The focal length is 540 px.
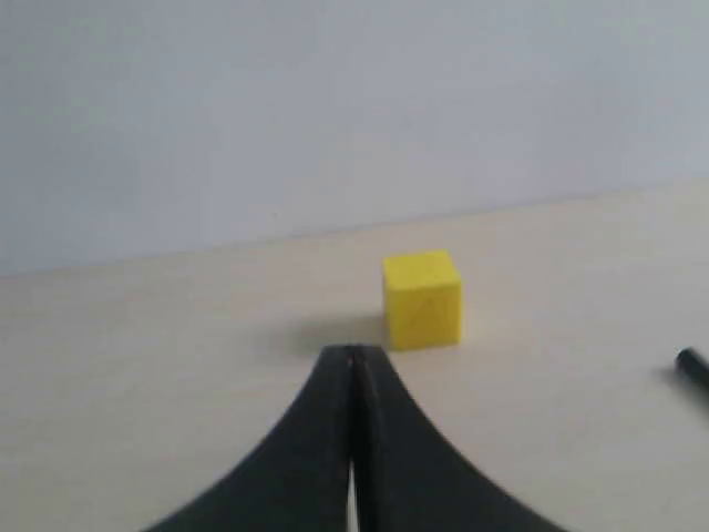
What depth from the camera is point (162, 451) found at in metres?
0.391

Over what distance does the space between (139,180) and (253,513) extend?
2.004ft

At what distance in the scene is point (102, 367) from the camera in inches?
19.32

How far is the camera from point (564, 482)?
33.0cm

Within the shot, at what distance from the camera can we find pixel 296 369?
0.455 metres

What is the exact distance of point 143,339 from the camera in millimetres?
524

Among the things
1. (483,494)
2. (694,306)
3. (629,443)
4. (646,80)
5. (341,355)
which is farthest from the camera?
(646,80)

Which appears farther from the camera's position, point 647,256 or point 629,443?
point 647,256

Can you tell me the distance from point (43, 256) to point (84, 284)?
63 mm

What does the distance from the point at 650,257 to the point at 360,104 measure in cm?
33.7

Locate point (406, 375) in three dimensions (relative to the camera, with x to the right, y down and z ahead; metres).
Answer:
(0.042, 0.106, 0.431)

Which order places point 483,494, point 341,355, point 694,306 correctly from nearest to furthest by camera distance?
point 483,494 → point 341,355 → point 694,306

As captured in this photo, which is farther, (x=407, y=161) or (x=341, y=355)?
(x=407, y=161)

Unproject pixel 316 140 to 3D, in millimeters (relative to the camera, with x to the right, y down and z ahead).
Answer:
(-41, -115, 616)

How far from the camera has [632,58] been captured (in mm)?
610

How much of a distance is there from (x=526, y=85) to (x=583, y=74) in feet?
0.210

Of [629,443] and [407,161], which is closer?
[629,443]

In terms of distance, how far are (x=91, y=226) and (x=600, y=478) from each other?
0.573 m

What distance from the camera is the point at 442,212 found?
686 millimetres

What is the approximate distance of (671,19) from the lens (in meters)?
0.594

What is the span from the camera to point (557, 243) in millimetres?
596

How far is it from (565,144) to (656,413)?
1.225 feet

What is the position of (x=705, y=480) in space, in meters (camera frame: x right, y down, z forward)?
(0.205, 0.139, 0.320)
